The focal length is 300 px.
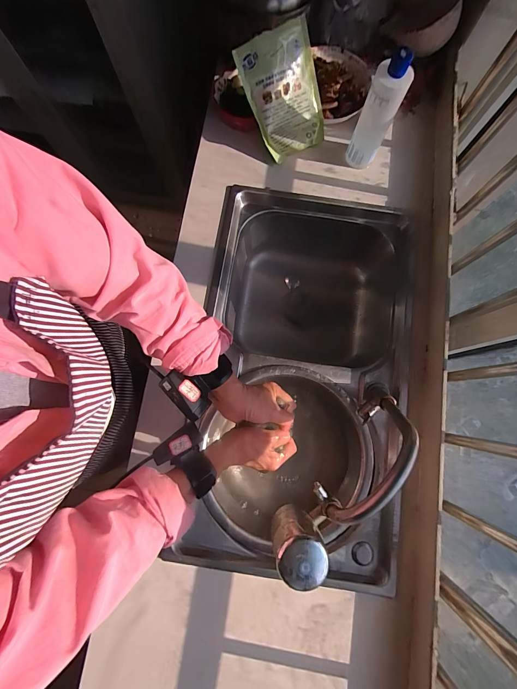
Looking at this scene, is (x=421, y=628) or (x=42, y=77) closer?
(x=421, y=628)

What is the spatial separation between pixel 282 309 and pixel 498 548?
69.8 centimetres

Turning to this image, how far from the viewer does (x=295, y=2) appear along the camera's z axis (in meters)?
0.621

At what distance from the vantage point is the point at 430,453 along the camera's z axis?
54.4 centimetres

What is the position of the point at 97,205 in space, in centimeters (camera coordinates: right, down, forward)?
(-15.9, -13.7, 29.9)

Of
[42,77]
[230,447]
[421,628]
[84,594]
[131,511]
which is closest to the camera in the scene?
[84,594]

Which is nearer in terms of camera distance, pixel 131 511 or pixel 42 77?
pixel 131 511

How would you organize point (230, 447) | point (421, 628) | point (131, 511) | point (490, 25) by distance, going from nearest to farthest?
point (131, 511) < point (230, 447) < point (421, 628) < point (490, 25)

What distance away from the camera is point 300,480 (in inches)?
24.76

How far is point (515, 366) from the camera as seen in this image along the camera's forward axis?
18.82 inches

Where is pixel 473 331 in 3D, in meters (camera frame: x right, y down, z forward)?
(0.502, -0.031, 0.709)

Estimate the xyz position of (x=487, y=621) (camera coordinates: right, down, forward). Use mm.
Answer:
(351, 425, 465)

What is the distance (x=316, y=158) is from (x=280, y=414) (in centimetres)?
58.0

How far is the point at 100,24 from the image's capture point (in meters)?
0.802

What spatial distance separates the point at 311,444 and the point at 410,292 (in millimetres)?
402

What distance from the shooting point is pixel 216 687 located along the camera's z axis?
504 mm

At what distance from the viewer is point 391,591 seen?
528 millimetres

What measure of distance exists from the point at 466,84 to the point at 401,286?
20.84 inches

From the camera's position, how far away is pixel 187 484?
39.0cm

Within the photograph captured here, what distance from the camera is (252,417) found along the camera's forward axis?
0.438m

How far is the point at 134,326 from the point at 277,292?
0.525m

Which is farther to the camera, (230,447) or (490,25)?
(490,25)

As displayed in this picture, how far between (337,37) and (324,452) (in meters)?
0.967
